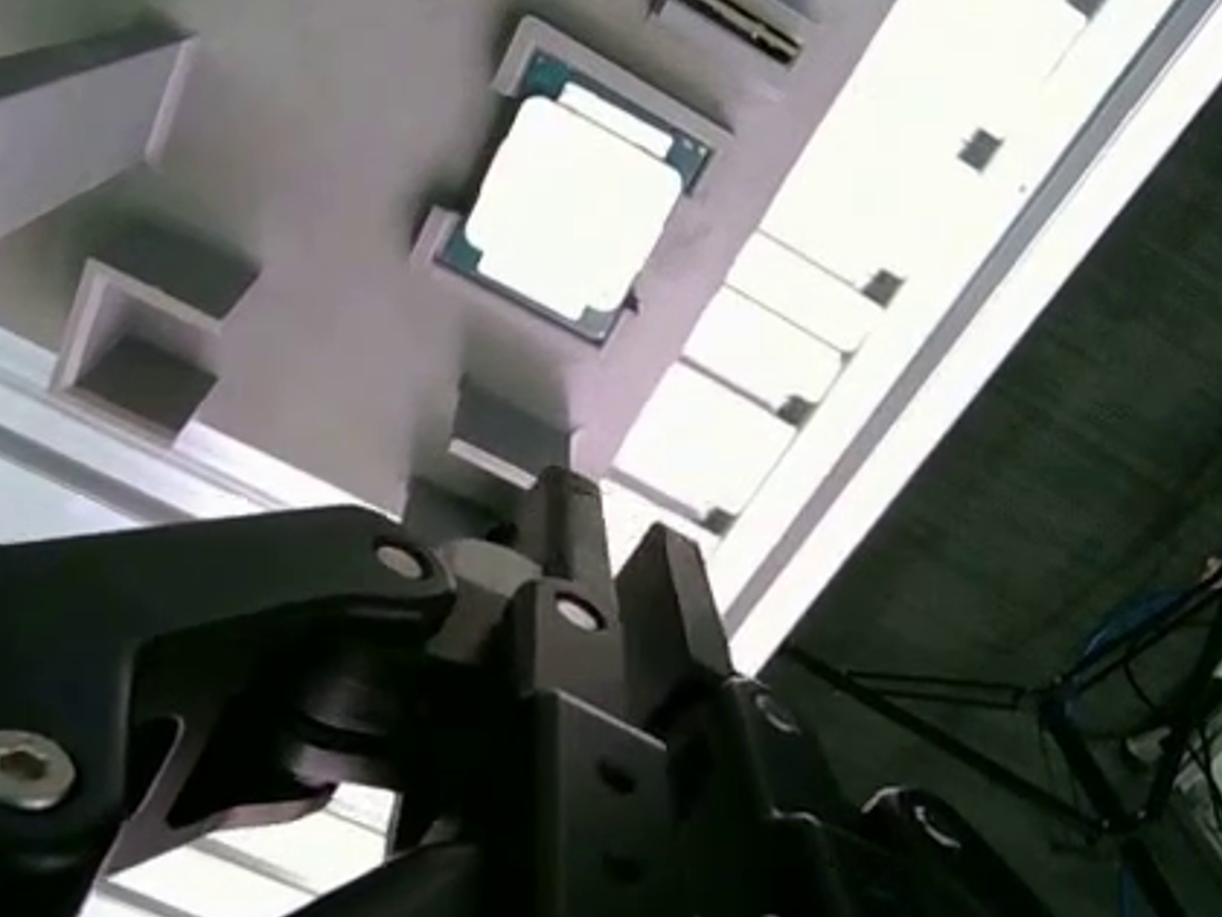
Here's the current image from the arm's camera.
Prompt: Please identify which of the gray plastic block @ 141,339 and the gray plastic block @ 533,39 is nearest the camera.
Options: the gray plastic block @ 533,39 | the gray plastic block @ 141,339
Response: the gray plastic block @ 533,39

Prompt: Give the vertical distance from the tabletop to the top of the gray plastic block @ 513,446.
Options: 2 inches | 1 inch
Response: 2 inches

